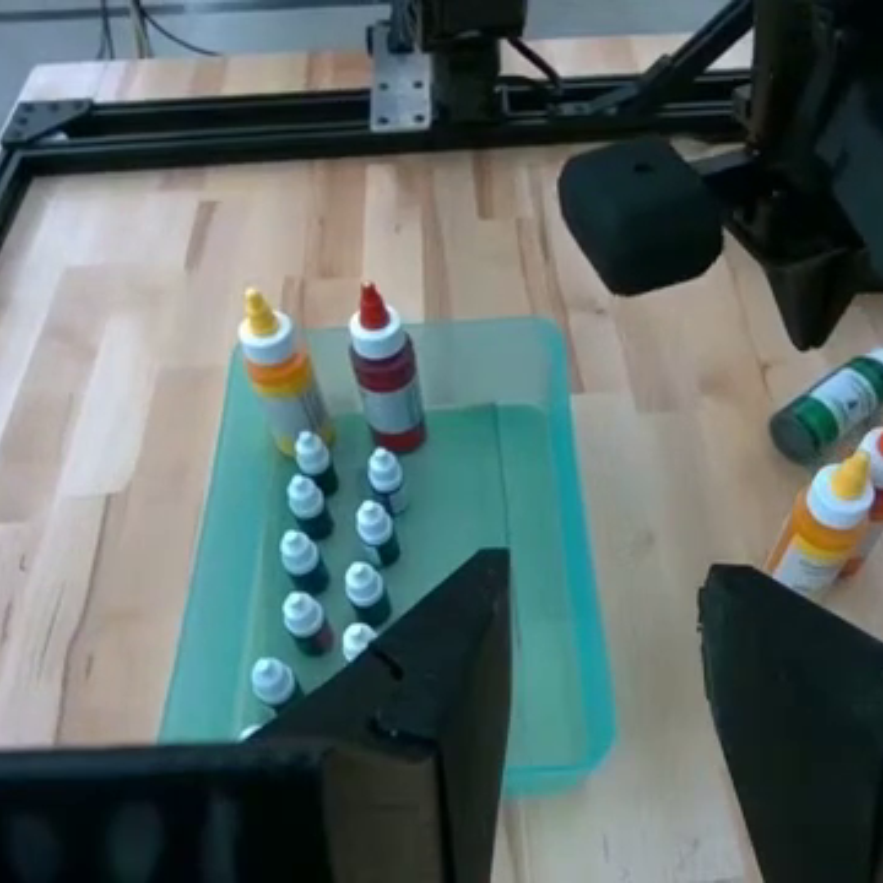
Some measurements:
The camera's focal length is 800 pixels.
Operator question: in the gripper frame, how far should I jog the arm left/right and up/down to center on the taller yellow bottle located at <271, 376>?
Left by 15.7 cm and down by 5.2 cm
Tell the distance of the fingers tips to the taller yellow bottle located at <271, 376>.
Around 35.4 cm
